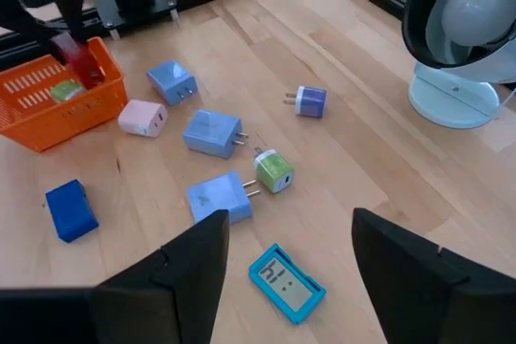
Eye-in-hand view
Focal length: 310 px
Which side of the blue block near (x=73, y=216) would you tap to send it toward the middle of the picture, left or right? Left.
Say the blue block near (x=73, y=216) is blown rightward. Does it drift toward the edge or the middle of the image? The middle.
